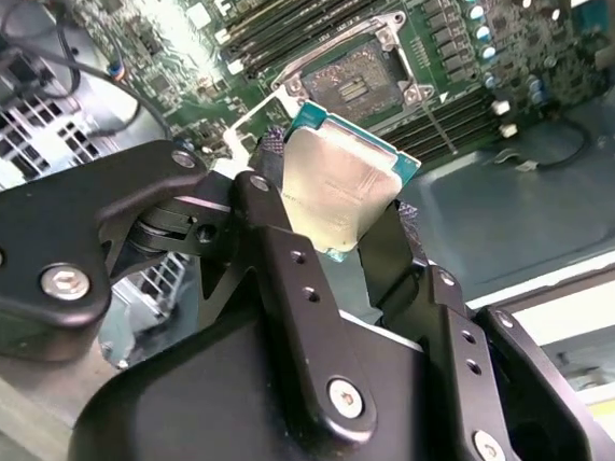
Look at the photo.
| relative depth the point at (432, 99) wrt the point at (80, 355) | 24.9 centimeters |
| farther target (the point at (521, 297), the point at (130, 378)) | the point at (521, 297) |
| the point at (582, 308) camera depth | 22.6 centimeters |
| distance camera to the point at (574, 290) | 21.9 centimeters |
| range to the point at (332, 248) | 16.4 centimeters |
| Euclidean distance the point at (521, 297) to the point at (574, 290) | 2.6 centimeters |
